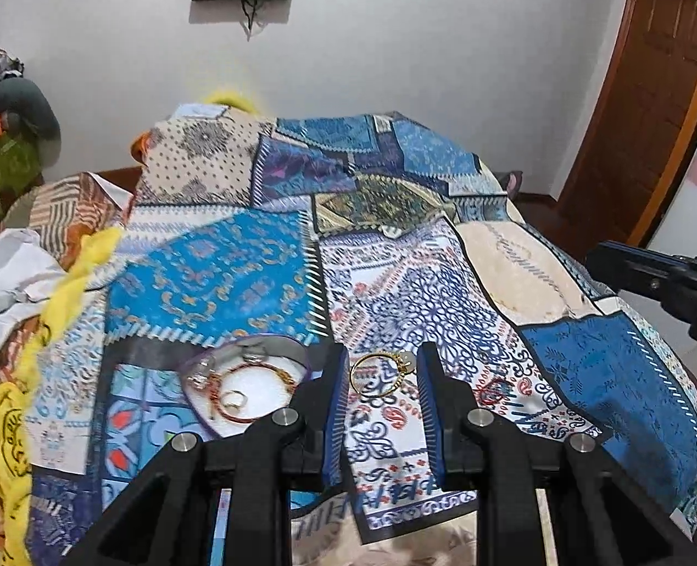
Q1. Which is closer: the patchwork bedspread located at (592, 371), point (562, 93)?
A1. the patchwork bedspread located at (592, 371)

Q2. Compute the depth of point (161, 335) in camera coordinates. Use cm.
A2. 25.7 cm

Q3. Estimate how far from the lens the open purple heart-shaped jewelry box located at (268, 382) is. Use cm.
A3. 23.3 cm

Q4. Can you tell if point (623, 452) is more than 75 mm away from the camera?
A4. yes

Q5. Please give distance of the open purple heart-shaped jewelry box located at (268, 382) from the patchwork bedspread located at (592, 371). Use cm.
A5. 26.9 cm

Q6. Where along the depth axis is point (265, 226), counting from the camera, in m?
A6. 0.441 m

